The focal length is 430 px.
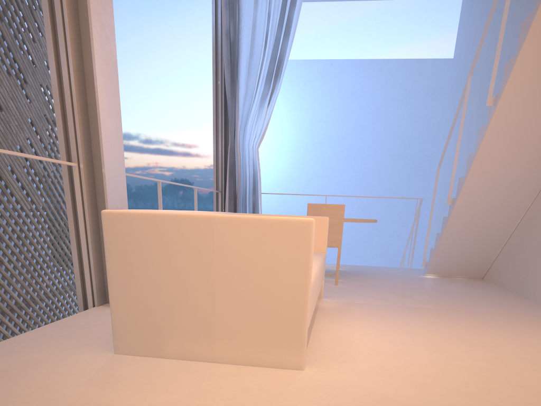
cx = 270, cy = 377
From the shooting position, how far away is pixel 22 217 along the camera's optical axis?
140 inches

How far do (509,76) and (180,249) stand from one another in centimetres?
153

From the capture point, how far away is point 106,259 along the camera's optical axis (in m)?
1.04

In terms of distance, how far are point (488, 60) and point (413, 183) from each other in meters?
5.68

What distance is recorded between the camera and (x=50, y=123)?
12.8 ft

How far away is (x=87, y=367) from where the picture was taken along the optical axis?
1.02 meters

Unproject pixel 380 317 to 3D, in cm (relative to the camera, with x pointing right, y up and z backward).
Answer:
(42, 23, -165)

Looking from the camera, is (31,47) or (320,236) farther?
(31,47)

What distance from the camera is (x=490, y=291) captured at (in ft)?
7.81

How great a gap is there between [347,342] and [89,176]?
1064 mm

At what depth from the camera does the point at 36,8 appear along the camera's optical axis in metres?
3.62

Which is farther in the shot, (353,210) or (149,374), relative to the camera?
(353,210)

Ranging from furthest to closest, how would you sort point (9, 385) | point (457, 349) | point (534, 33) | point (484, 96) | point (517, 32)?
point (484, 96) > point (517, 32) > point (534, 33) > point (457, 349) > point (9, 385)

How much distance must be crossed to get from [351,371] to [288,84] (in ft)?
29.7

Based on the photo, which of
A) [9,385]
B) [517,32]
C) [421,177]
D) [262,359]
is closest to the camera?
[9,385]

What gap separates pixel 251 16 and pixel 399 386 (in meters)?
3.03

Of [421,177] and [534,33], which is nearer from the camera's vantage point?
[534,33]

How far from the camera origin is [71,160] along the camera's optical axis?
1.49 metres

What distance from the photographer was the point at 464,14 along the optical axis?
4045 mm

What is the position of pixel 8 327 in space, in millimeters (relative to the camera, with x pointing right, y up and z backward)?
(-2098, 404, -3483)

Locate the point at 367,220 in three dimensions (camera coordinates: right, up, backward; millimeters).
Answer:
(551, 892, -2469)

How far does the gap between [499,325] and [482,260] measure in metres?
1.29

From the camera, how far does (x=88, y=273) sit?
5.23 feet
